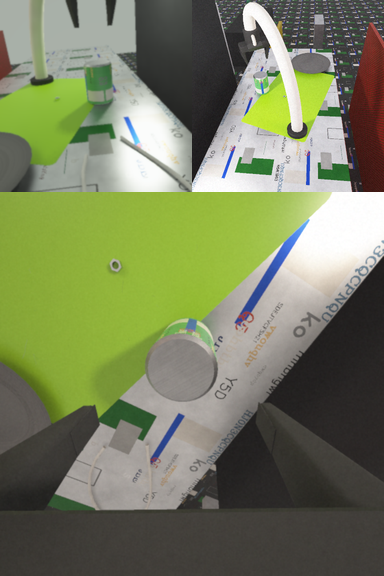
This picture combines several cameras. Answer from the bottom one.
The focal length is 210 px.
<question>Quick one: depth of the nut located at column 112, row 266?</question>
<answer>262mm.</answer>
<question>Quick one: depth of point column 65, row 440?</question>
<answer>92mm.</answer>
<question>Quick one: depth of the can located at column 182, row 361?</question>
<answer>202mm.</answer>
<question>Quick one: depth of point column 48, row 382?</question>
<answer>345mm.</answer>
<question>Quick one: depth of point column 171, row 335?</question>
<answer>194mm.</answer>
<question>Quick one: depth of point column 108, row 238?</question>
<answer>254mm.</answer>
